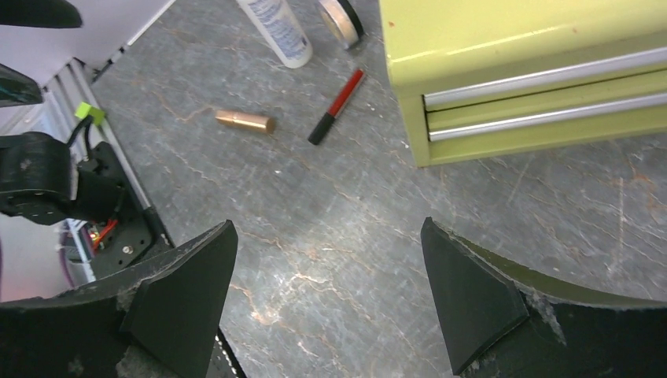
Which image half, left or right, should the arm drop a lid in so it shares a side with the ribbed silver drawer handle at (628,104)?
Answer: Right
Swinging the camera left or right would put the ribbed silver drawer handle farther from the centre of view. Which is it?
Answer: Left
